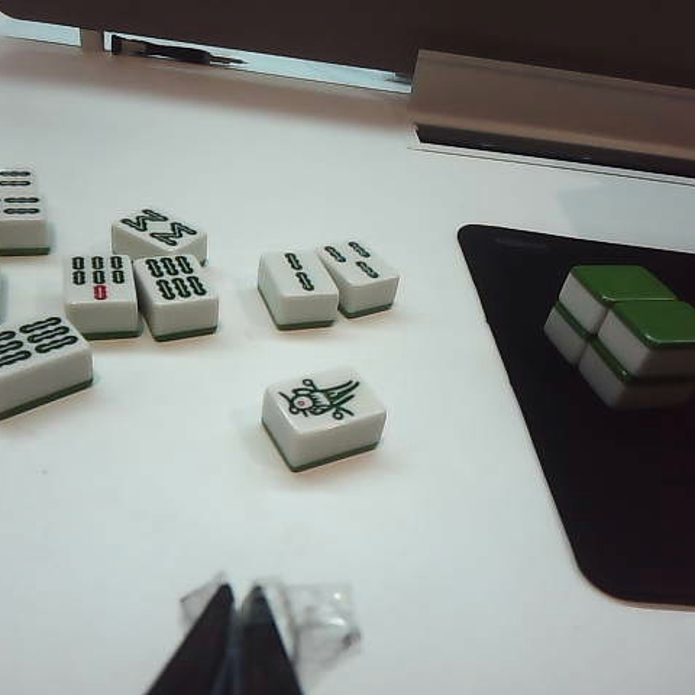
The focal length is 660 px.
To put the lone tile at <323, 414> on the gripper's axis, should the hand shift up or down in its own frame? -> Shift down.
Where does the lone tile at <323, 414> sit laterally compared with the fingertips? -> I'd say 1.6 centimetres right.
